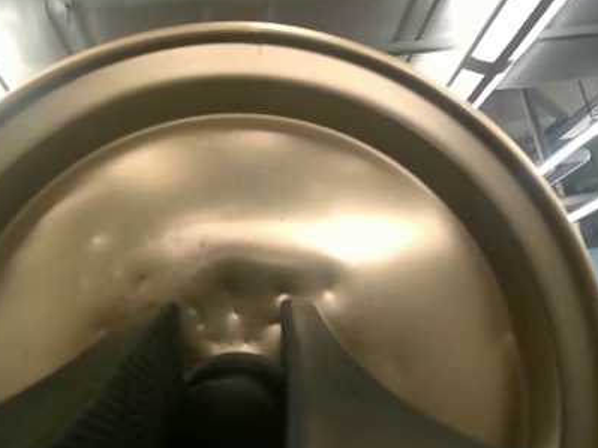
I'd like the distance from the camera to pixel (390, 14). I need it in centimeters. Approximately 213.1 cm.
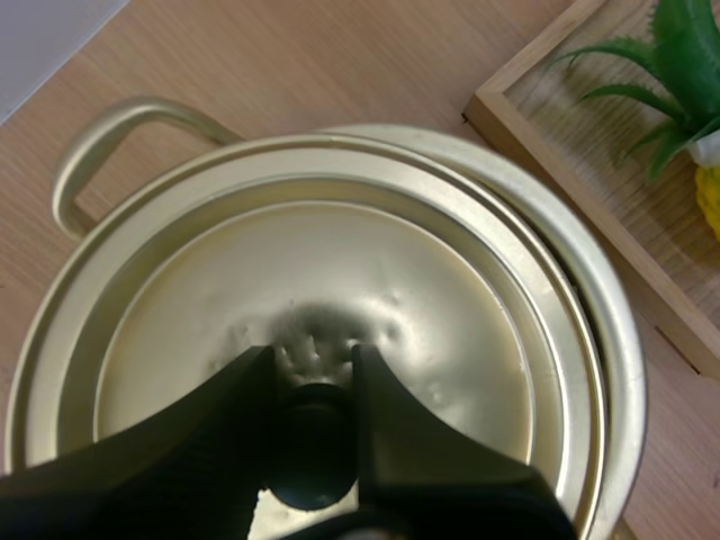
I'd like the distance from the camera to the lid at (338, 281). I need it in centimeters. Approximately 13.9 cm.
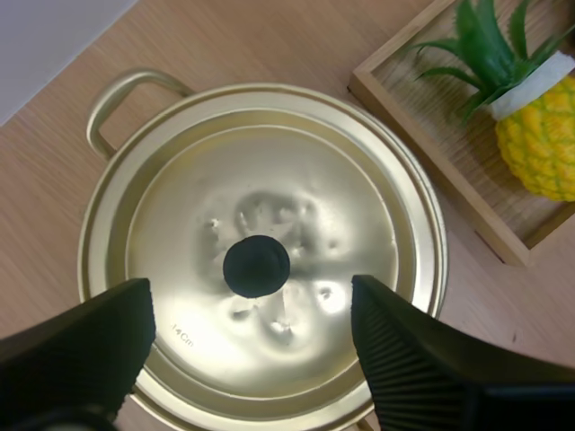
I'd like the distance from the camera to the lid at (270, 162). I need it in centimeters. Approximately 16.9 cm.
